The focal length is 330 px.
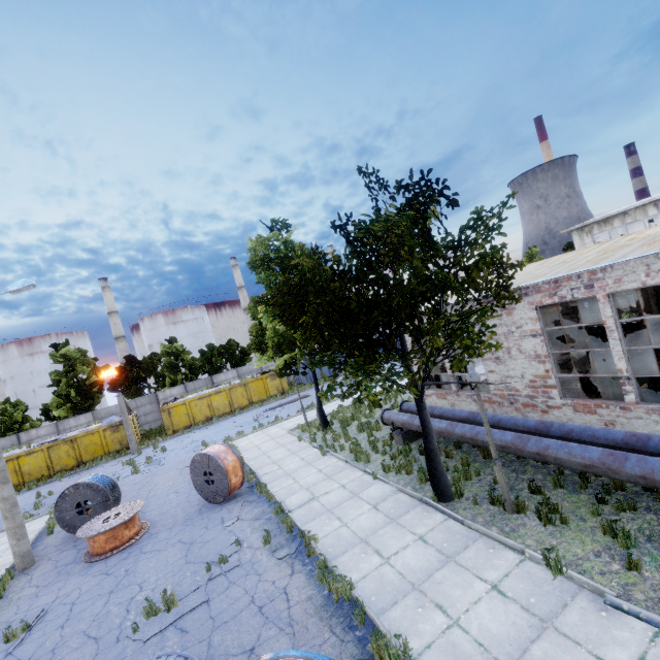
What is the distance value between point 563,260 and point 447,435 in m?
8.25

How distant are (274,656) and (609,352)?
2116 cm

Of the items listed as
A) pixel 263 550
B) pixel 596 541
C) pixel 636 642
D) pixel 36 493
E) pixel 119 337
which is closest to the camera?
pixel 636 642

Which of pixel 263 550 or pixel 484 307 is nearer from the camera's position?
pixel 484 307

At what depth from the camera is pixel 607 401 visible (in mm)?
9617

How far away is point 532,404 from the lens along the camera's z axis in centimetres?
1157

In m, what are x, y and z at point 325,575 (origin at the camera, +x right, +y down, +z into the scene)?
(-0.10, 5.40, 7.24)

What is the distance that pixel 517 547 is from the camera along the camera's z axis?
21.8 feet

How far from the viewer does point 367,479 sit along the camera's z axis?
1140 cm

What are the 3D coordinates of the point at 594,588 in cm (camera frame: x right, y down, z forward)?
(434, 424, 541)

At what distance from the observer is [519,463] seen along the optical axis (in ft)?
32.1

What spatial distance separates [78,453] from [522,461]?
31043mm

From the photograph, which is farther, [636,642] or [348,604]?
[348,604]

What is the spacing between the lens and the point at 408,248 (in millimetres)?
8914

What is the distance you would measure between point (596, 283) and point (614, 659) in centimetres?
811

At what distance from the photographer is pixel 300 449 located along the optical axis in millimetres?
16312

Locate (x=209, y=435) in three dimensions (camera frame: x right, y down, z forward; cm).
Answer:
(-904, 796, 2484)

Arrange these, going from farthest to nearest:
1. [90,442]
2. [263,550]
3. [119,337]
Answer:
[119,337] > [90,442] > [263,550]

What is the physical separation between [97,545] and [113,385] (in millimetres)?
30180

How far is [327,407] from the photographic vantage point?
23.3 metres

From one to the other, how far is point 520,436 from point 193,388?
35.1 metres

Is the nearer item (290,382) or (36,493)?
(36,493)

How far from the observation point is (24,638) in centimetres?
816
